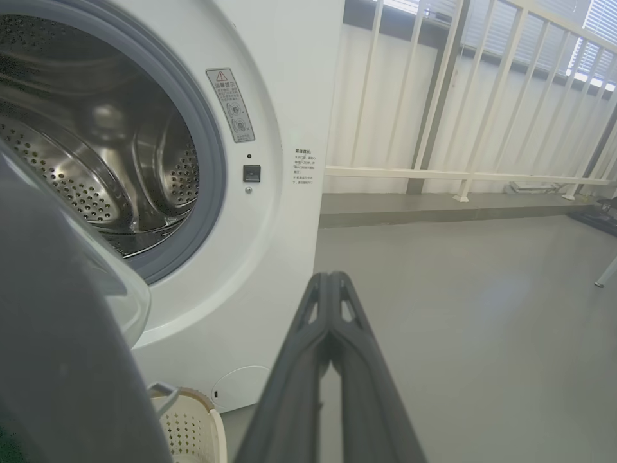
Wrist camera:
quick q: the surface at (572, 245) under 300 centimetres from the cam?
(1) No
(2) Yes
2
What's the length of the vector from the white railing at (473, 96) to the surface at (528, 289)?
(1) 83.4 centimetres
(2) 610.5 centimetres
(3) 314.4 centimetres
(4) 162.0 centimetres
1
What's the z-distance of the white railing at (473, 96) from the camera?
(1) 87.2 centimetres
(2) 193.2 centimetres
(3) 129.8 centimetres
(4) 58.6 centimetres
3
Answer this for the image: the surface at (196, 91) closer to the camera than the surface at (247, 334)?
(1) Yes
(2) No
1
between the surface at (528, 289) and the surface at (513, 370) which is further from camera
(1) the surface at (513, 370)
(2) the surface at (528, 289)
2
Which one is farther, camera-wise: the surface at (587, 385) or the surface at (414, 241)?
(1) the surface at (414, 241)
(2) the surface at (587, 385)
1
